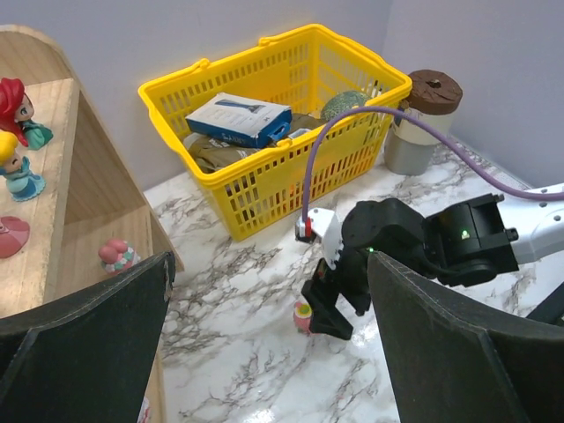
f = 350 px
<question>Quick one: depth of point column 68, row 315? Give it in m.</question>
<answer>~0.082 m</answer>
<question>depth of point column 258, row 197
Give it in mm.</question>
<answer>~644 mm</answer>
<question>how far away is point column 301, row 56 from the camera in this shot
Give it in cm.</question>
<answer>~83.5 cm</answer>
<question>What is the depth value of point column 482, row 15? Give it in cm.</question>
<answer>~73.9 cm</answer>
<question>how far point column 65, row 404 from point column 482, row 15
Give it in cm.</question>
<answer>~94.6 cm</answer>
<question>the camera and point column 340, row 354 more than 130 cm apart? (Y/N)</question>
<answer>N</answer>
